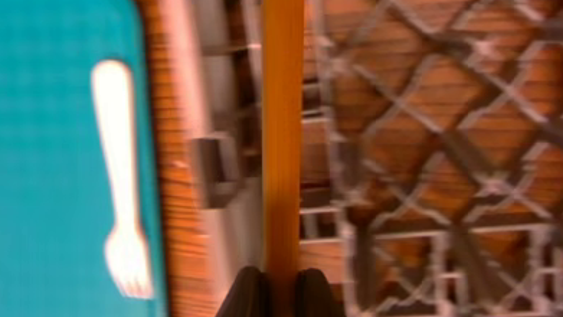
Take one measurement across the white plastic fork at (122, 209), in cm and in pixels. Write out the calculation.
True size ≈ 15.6 cm
Opposite edges: (108, 60), (131, 295)
Size in the image = √((131 − 108)² + (295 − 60)²) = 236 px
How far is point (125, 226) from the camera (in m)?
0.297
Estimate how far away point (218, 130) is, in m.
0.195
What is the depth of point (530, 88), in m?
0.248
